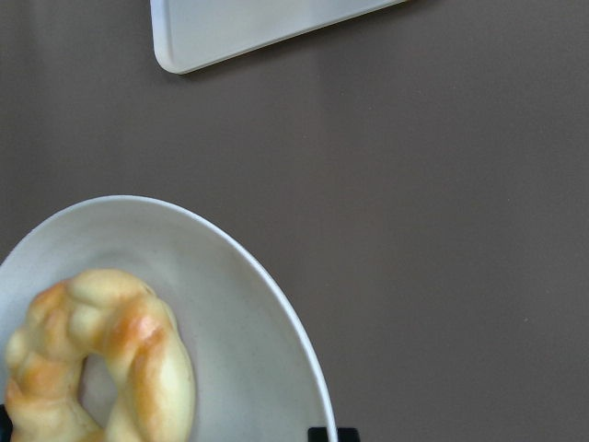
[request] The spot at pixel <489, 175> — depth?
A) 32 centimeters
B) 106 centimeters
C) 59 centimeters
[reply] A) 32 centimeters
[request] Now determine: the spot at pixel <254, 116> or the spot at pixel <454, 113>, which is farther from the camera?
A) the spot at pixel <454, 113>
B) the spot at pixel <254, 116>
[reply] B) the spot at pixel <254, 116>
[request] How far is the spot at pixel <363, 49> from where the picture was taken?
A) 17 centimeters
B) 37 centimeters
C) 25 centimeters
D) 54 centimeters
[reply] B) 37 centimeters
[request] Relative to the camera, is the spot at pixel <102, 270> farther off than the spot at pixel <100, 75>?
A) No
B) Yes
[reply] A) No
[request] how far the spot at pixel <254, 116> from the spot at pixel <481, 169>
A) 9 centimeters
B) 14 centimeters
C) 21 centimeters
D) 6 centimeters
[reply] C) 21 centimeters
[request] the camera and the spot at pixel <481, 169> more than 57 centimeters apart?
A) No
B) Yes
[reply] A) No
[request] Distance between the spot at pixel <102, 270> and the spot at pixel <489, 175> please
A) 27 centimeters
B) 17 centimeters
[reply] A) 27 centimeters
